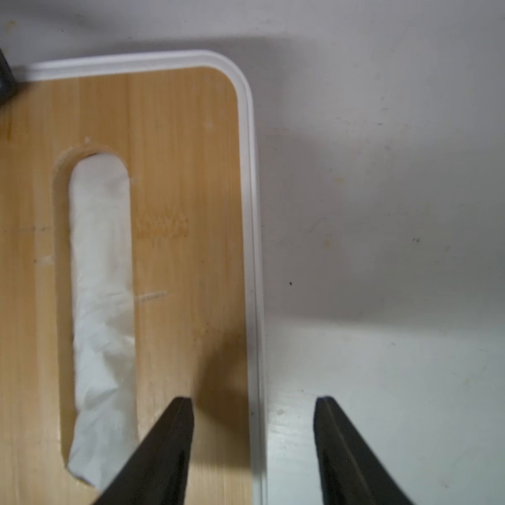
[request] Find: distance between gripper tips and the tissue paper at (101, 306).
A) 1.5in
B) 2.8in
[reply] B) 2.8in
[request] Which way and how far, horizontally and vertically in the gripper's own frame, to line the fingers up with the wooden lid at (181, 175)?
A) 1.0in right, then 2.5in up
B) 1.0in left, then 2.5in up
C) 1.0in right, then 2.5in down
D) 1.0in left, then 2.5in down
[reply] B) 1.0in left, then 2.5in up
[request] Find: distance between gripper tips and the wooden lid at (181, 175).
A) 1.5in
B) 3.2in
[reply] B) 3.2in
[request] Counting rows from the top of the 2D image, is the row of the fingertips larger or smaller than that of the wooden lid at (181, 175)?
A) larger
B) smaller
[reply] A) larger
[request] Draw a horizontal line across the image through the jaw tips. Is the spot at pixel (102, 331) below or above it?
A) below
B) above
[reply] B) above
